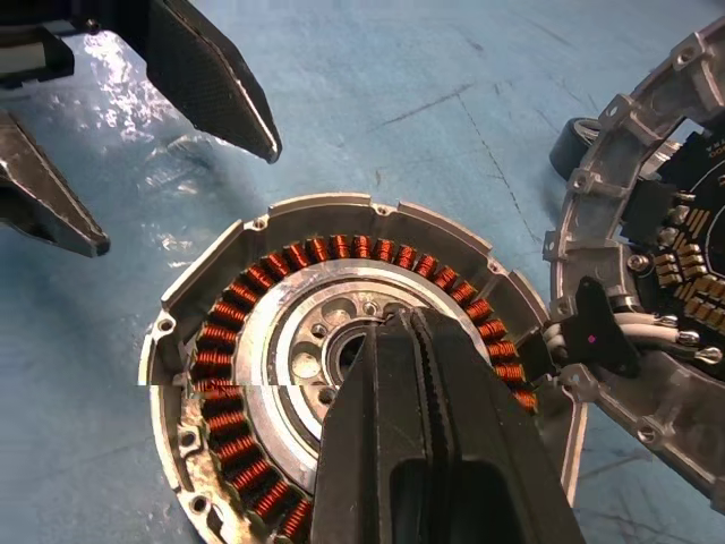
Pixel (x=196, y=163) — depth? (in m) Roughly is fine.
0.17 metres
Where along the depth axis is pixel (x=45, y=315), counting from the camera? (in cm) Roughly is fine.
13 centimetres
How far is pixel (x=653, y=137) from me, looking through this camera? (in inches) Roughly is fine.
4 inches
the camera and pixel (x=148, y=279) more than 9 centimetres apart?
yes
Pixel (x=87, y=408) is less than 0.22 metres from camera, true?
yes
